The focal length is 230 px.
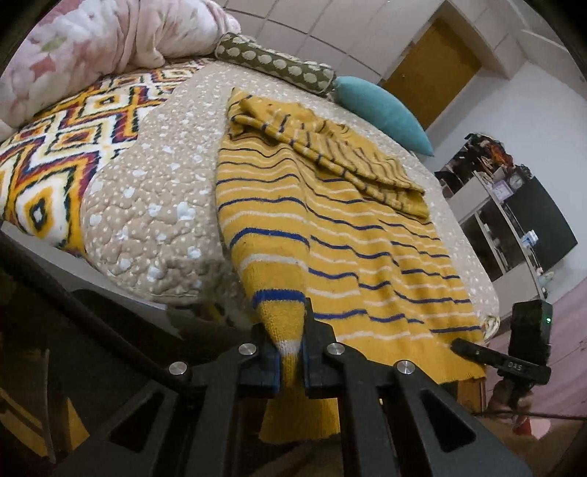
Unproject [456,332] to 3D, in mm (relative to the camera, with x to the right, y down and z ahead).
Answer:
(204, 108, 210)

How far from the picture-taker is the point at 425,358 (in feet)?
0.559

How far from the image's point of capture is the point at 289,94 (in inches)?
20.94

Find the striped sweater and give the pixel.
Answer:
[330,235]

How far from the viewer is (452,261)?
1.321ft

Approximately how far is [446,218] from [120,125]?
755mm

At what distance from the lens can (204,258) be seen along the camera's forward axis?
17.5cm

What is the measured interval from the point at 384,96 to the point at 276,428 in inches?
34.02

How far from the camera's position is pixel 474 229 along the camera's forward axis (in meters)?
1.470

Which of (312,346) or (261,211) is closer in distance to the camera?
(312,346)

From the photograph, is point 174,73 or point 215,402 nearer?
point 215,402

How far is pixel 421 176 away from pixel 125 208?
761mm

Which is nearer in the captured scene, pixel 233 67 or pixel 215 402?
pixel 215 402

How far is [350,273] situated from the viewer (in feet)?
0.660

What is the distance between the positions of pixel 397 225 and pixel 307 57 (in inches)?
86.90

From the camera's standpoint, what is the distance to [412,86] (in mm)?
2178

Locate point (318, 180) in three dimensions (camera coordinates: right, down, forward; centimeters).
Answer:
(3.6, -8.8, 29.4)

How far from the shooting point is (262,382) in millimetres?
69
